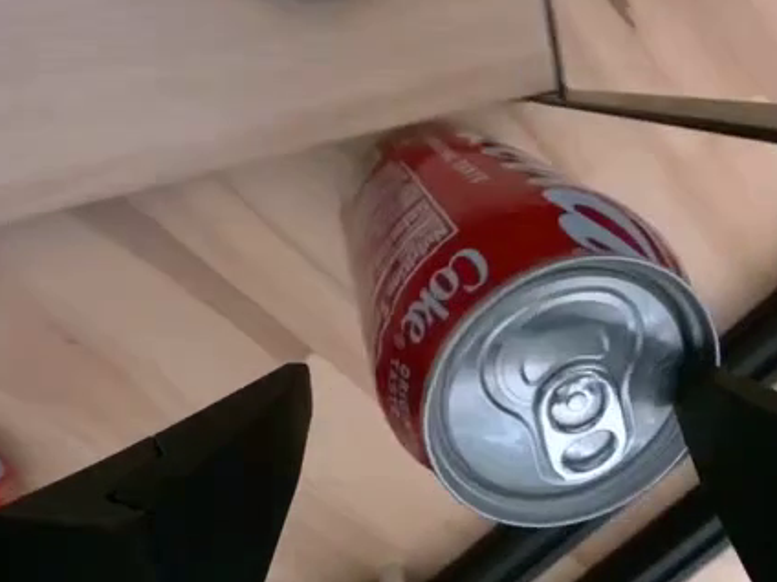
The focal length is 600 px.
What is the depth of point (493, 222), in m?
0.11
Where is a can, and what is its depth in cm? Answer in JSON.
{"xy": [541, 326], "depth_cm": 9.6}
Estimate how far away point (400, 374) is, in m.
0.10
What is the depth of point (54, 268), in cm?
20.3
